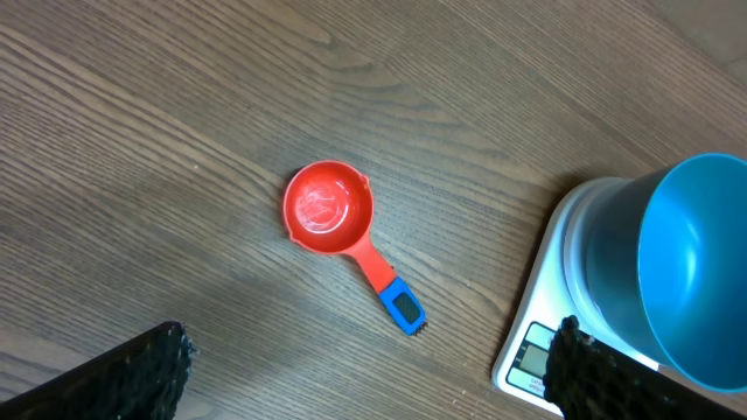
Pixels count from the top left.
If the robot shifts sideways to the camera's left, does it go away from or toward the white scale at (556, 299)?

away from

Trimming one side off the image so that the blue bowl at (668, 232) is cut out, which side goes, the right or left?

right

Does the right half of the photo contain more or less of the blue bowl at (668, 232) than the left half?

more

